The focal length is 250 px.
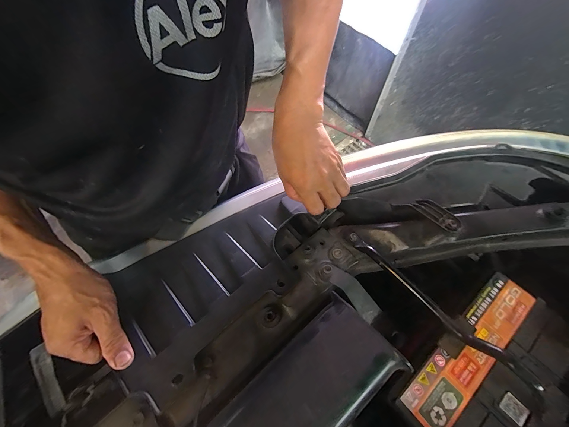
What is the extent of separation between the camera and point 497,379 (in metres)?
0.295

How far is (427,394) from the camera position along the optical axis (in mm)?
288

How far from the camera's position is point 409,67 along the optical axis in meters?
1.256

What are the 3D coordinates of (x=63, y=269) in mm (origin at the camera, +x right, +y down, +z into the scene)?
(-250, 63, 286)

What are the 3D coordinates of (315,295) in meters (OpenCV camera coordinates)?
(0.044, 0.117, 0.360)

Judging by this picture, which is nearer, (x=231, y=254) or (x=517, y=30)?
(x=231, y=254)

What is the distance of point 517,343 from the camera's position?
0.310 metres

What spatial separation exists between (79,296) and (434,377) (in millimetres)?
419

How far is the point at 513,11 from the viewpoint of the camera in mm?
889

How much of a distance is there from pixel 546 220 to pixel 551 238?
0.098 ft

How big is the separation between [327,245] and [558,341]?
0.980ft

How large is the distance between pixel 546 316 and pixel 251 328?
383 mm

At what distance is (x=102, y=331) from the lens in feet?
0.966

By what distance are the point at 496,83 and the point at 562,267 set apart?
36.91 inches

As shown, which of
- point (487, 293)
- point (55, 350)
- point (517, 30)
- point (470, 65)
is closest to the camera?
point (55, 350)

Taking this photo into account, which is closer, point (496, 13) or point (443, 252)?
point (443, 252)

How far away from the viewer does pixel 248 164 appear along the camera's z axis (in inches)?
18.32

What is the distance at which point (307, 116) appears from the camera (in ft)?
1.008

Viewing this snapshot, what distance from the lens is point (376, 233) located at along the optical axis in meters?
0.383

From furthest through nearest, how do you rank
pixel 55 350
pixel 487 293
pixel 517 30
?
pixel 517 30 > pixel 487 293 > pixel 55 350

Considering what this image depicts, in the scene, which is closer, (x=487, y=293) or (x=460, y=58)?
(x=487, y=293)

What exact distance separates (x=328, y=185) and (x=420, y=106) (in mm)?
1285

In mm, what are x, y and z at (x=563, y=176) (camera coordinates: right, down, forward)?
(405, -53, 366)
